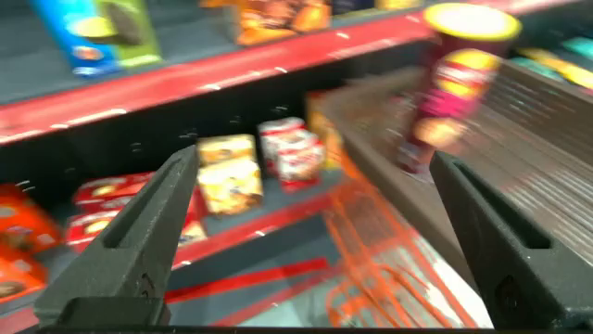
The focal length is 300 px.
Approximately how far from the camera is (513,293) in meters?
0.077

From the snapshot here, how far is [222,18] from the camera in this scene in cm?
45.5

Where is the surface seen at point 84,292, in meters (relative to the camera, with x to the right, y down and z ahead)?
(-0.045, 0.027, 0.063)

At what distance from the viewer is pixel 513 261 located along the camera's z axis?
77mm

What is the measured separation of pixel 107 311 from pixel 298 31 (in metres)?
0.454

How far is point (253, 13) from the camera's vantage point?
0.420 metres

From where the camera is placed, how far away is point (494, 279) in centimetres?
8.6

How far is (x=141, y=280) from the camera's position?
75 millimetres

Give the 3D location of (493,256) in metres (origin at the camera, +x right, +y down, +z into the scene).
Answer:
(0.057, 0.026, 0.086)

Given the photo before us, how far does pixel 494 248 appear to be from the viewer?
0.085 meters

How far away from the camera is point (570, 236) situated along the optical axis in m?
0.391

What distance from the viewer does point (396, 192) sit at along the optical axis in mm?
327

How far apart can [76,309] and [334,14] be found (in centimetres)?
52.5

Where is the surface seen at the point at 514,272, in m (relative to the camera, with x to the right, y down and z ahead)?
(0.056, 0.027, 0.077)
